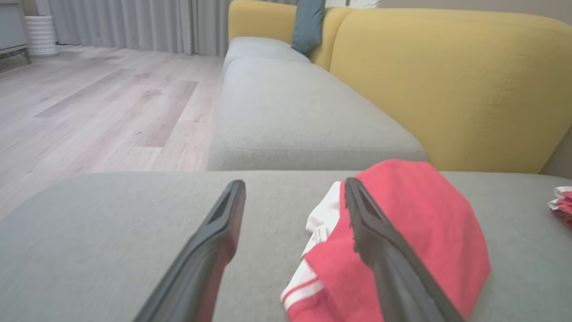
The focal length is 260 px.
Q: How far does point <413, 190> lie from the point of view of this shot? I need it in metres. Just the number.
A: 0.257
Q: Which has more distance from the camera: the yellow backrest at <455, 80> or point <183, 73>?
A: point <183, 73>
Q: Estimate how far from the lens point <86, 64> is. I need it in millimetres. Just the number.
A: 2349
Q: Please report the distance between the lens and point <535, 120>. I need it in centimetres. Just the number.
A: 56.5
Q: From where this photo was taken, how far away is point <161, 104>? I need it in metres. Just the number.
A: 1.659
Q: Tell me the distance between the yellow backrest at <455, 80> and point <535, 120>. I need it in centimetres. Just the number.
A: 20.0
